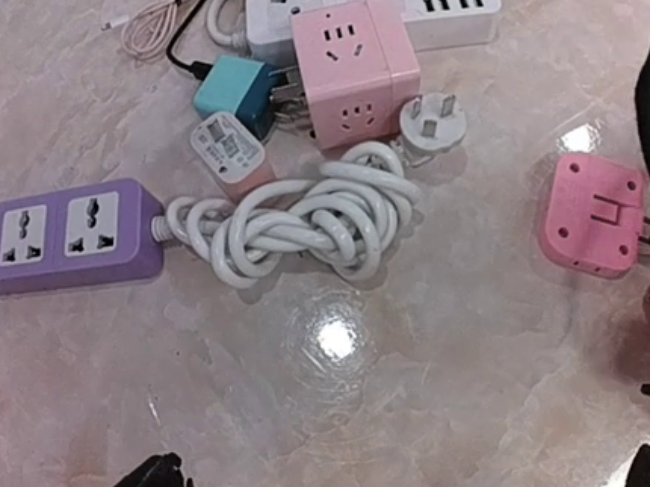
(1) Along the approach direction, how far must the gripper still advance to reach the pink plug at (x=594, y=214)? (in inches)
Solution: 7 in
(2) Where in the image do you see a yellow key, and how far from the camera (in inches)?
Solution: no yellow key in view
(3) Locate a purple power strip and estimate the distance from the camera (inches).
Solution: (x=50, y=236), 10 in
